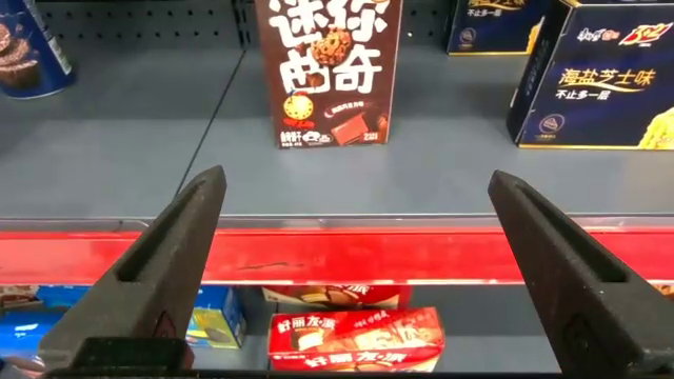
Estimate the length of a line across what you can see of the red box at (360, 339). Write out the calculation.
Real span: about 24.5 cm
Edge pixels: (269, 339), (444, 339)
Span in pixels = 444 - 269 = 175 px
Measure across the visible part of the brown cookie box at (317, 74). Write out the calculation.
Real span: about 8.9 cm
Edge pixels: (266, 74), (394, 74)
Span in pixels = 394 - 266 = 128 px
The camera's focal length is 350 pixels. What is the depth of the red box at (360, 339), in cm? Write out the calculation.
Distance = focal length * real span / span in pixels = 350 * 24.5 / 175 = 49.0 cm
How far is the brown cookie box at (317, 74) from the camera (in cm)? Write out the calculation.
Distance = focal length * real span / span in pixels = 350 * 8.9 / 128 = 24.3 cm
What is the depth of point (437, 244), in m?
0.23
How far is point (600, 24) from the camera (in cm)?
21.6
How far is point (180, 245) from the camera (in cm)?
8.7
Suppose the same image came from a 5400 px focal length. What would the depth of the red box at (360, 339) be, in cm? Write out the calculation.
Distance = focal length * real span / span in pixels = 5400 * 24.5 / 175 = 756.0 cm
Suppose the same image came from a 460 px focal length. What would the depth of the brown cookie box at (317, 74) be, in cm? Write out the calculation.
Distance = focal length * real span / span in pixels = 460 * 8.9 / 128 = 32.0 cm
